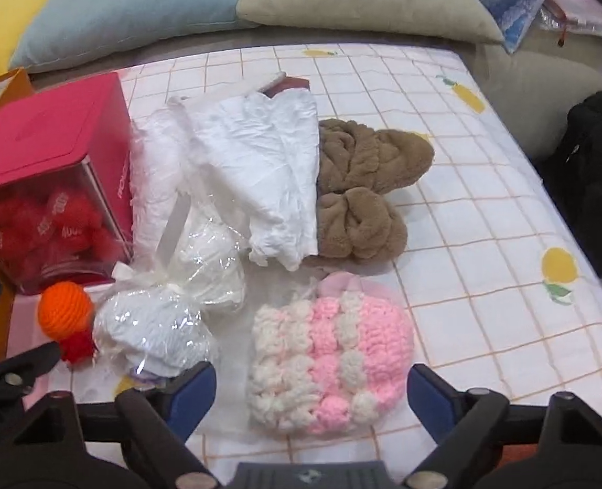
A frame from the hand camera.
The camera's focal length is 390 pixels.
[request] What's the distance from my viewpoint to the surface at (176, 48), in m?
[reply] The depth is 0.563 m.
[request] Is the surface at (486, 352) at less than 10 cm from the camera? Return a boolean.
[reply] false
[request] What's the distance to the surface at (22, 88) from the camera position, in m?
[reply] 0.305 m.
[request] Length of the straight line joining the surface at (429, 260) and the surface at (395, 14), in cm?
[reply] They're about 44.6 cm apart.
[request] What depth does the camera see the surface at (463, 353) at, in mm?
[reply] Maybe 244 mm.
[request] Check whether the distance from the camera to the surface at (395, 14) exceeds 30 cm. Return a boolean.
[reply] true
